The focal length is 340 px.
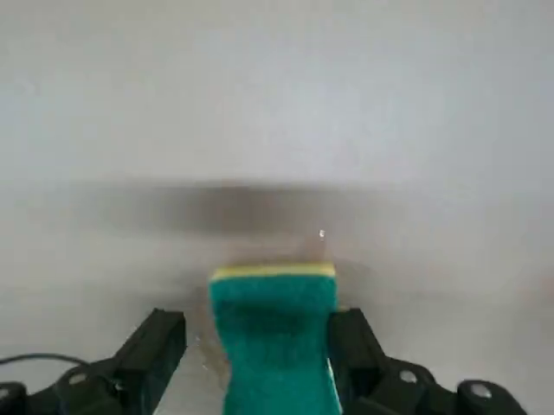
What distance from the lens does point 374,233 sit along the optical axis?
193 mm

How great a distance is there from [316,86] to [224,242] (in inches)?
4.01

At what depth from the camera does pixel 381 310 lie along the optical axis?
0.655 feet

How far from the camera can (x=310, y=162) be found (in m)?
0.19

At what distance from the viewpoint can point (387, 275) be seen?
19.7 centimetres

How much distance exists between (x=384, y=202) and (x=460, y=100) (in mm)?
68

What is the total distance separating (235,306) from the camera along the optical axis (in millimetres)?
172

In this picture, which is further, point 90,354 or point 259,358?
point 90,354

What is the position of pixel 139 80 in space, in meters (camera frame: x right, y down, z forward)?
(-0.077, -0.072, 0.183)

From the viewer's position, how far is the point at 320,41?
0.18 meters

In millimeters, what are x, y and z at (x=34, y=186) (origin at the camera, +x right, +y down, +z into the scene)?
(-143, -14, 193)

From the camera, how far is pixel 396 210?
191 millimetres

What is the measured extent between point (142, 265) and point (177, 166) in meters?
0.06

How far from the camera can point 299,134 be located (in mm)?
186

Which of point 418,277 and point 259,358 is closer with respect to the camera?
point 259,358

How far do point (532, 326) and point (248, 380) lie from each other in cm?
17.2
